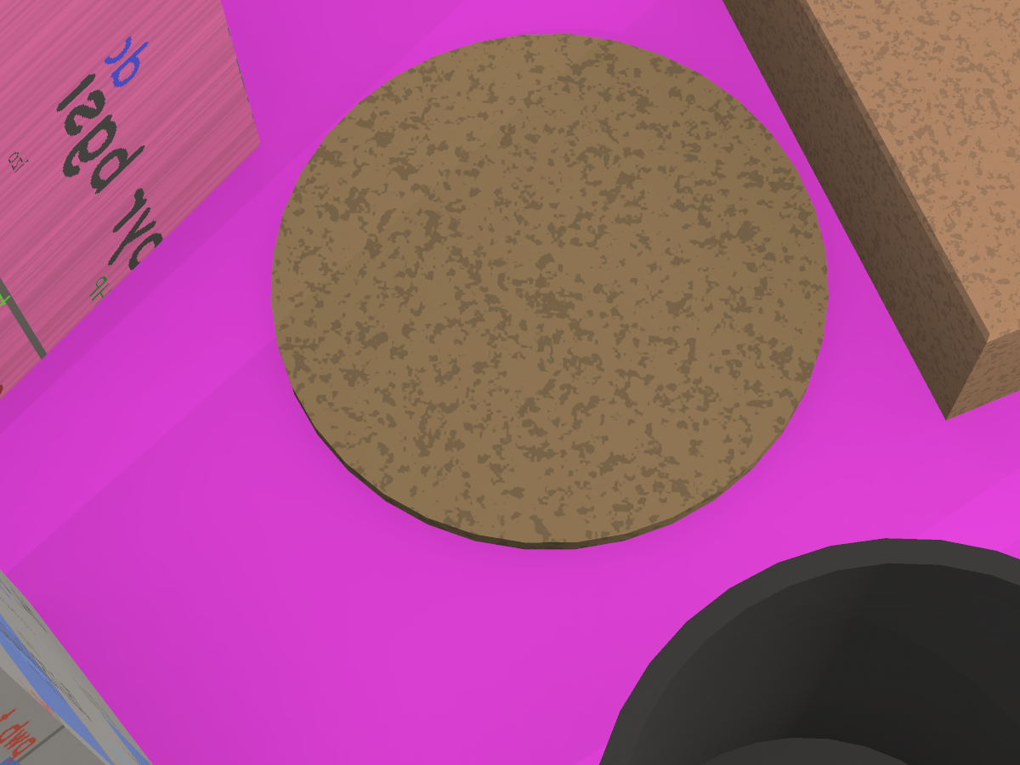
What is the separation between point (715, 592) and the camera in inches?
13.34

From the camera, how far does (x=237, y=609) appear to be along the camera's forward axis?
0.34m

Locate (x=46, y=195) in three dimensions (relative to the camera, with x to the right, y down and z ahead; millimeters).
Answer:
(-73, -29, 321)

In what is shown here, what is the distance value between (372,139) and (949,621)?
15.7 cm

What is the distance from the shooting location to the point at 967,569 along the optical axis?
0.763 feet

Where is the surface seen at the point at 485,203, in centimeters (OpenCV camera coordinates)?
(-0.4, -3.2, 36.1)

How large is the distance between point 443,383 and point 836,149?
0.08 meters

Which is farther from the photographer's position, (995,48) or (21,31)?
(995,48)

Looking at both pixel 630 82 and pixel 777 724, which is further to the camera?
pixel 630 82

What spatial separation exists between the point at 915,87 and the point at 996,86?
0.01 meters

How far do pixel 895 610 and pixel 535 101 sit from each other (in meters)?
0.15

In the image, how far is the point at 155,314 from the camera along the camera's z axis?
359 mm

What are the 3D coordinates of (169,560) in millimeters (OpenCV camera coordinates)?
(-57, 30, 343)

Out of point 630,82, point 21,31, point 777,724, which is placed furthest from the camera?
point 630,82

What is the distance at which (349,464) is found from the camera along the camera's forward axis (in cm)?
34.4

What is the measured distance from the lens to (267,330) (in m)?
0.36

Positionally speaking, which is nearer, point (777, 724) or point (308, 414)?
point (777, 724)

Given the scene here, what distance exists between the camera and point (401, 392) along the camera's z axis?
349 millimetres

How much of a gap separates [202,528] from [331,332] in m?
0.04

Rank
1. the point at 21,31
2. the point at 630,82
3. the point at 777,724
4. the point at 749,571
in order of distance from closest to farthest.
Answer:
the point at 21,31 < the point at 777,724 < the point at 749,571 < the point at 630,82

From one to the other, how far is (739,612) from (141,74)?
0.14m

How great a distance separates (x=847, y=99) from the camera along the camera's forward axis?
0.33 m

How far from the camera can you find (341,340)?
0.35 meters
